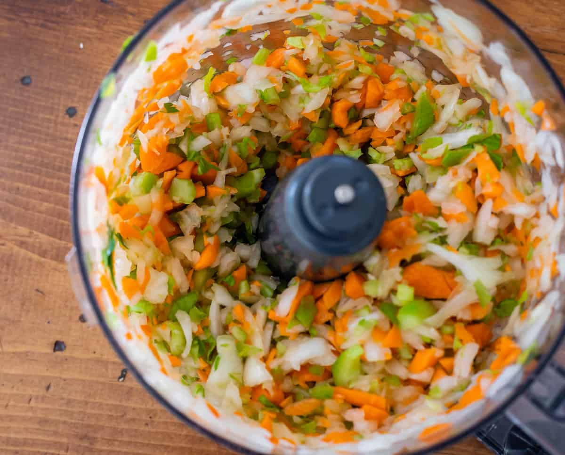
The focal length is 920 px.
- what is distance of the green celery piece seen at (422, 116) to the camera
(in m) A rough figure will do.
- 0.39 meters
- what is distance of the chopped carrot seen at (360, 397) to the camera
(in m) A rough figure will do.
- 0.38 meters
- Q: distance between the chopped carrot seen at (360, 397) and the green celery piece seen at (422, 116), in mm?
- 122 millimeters
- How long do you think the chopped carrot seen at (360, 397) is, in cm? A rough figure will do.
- 2 centimeters
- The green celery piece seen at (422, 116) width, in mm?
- 9 millimeters
